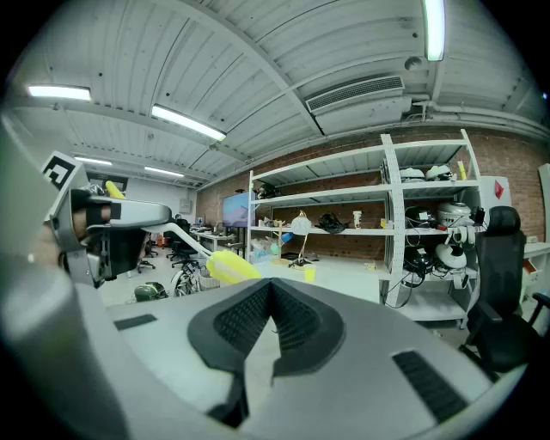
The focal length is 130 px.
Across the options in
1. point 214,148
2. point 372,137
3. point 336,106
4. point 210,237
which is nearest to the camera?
point 336,106

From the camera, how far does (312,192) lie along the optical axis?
7.130 feet

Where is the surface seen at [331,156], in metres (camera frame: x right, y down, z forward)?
(0.677, -0.682, 1.356)

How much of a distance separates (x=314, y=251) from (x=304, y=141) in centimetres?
196.3

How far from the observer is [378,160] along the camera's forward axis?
1282 mm

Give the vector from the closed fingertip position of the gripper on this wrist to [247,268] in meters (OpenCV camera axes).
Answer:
(-0.034, 0.031, 0.087)

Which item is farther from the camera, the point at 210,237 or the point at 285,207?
the point at 210,237

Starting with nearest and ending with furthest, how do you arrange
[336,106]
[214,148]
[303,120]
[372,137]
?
1. [336,106]
2. [372,137]
3. [303,120]
4. [214,148]

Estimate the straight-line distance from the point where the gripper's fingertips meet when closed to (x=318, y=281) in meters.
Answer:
0.671

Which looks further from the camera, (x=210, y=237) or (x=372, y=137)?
(x=210, y=237)

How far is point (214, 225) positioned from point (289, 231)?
136.31 inches

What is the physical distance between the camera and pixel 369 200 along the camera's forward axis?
1557 mm

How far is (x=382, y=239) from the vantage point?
143.7cm

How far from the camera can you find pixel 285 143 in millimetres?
2750

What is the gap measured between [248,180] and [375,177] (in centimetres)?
277.2

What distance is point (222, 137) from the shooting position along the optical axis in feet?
6.423

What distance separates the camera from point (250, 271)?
19.5 cm

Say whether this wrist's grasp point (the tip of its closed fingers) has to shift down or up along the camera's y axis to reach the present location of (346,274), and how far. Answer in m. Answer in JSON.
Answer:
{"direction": "down", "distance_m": 0.316}

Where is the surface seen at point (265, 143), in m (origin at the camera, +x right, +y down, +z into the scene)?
(-0.163, -1.679, 2.812)

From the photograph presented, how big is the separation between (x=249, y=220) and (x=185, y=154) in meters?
2.917

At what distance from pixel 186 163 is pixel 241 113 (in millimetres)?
2930

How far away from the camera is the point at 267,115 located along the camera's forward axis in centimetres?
193.0

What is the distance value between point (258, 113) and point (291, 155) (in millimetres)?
1047

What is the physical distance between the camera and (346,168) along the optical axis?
64.46 inches

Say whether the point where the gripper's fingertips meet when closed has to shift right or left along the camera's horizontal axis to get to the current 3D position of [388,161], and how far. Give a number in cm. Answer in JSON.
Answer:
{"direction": "right", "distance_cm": 114.8}

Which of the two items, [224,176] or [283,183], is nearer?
[283,183]

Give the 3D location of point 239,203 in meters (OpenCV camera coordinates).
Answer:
(-0.725, -0.265, 2.735)
